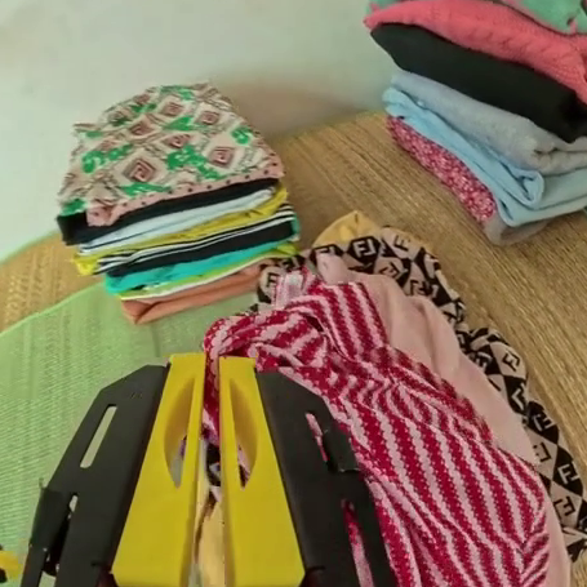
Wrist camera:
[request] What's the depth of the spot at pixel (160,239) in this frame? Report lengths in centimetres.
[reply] ~61.0 cm.
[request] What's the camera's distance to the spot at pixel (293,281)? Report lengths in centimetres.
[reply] ~62.4 cm.
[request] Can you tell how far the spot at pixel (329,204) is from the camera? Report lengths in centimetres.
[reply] ~84.8 cm.
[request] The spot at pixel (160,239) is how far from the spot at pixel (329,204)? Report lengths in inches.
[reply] ~16.2 in.
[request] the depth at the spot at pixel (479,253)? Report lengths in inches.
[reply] ~28.2 in.
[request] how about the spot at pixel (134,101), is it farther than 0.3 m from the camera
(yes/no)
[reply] Yes.
